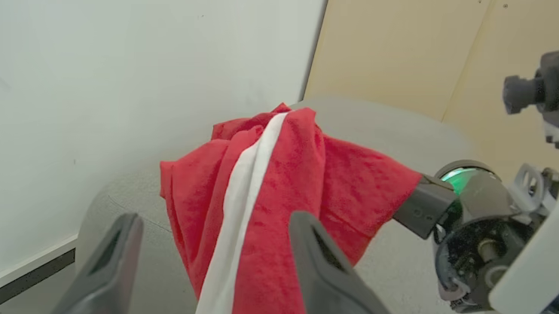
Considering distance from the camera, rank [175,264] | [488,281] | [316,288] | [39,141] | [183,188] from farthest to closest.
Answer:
[39,141]
[175,264]
[183,188]
[488,281]
[316,288]

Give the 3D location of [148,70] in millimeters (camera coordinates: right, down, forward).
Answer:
(-298, -200, 823)

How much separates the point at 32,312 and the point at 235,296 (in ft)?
2.168

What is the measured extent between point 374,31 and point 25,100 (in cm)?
111.7

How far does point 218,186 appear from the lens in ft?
0.700

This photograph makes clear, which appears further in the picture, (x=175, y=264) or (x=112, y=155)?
(x=112, y=155)

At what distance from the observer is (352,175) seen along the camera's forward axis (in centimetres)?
21.3

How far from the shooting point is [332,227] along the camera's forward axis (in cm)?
20.9

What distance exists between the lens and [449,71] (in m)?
1.252

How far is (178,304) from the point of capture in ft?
1.405

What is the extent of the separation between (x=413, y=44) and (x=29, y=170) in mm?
1184

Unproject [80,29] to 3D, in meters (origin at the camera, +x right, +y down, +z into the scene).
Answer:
(-0.357, -0.234, 0.630)

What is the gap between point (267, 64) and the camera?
54.36 inches

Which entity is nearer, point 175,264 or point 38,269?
point 175,264

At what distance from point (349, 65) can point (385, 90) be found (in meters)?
0.153

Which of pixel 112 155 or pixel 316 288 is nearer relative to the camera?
pixel 316 288

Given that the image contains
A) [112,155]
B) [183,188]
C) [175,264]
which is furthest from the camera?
[112,155]

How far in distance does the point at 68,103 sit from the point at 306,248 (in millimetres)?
696

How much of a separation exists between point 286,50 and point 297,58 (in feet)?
0.414

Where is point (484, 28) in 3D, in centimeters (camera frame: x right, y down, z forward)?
(56.6, -35.7, 116.9)

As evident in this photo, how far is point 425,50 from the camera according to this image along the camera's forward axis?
1.288 m

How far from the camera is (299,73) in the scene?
166.7 cm

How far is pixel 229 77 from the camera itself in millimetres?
1170
